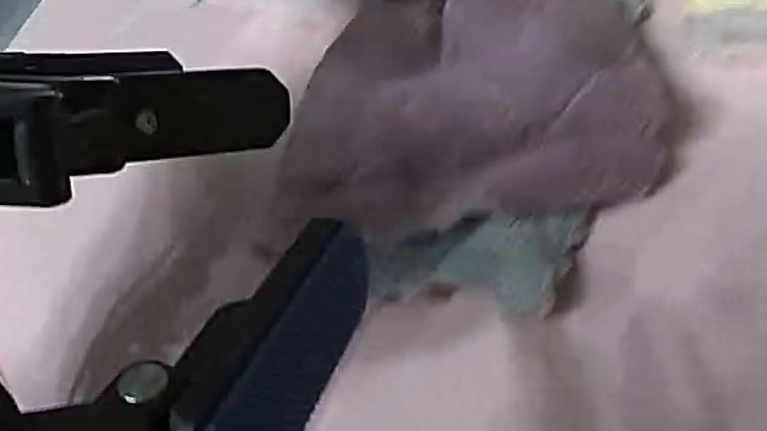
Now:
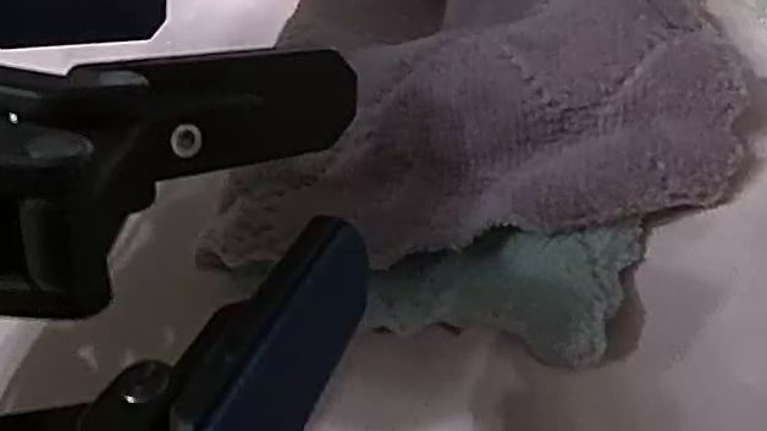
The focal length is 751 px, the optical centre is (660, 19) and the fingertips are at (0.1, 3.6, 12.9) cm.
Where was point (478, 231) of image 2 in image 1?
[457, 220]
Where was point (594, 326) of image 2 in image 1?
[543, 289]
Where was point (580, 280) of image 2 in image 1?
[535, 254]
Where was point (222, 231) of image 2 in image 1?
[270, 227]
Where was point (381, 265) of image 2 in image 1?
[384, 250]
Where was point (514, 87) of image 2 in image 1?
[488, 110]
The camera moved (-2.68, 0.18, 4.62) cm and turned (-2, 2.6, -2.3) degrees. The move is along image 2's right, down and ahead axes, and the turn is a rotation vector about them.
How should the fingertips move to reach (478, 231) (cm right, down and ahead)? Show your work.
Same point in image 1: (457, 220)
Lens distortion: too large to triangulate
Depth by eye ≈ 13.8 cm
Right of the camera ≈ -3.5 cm
Down from the camera ≈ 4.1 cm
From the fingertips = (right, down, depth) - fingertips = (-3.5, 4.1, 13.8) - (0.1, 3.6, 12.9) = (-3.6, 0.5, 0.9) cm
Would closing now pinch that exact spot? maybe
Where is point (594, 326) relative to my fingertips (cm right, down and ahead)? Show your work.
Same point in image 1: (543, 289)
Lens distortion: significant, but it mostly cancels in the depth
Corrected for the turn = (543, 289) rotated by (2, -2.6, 2.3) degrees = (499, 256)
Shift in x = 499 - 594 = -95 px
Pixels from centre = 499 - 660 = -161 px
Depth = (focal length × move right - pixels from centre × move ahead) / shift = (751 × (-2.68) - (-161) × 4.62) / (-95) = (-2012.68 - (-743.82)) / (-95) = -1268.86 / (-95) = 13.4 cm
Right of the camera ≈ -1.3 cm
Down from the camera ≈ 5.8 cm
From the fingertips = (right, down, depth) - fingertips = (-1.3, 5.8, 13.4) - (0.1, 3.6, 12.9) = (-1.4, 2.2, 0.5) cm
Would closing now pinch that exact spot? no
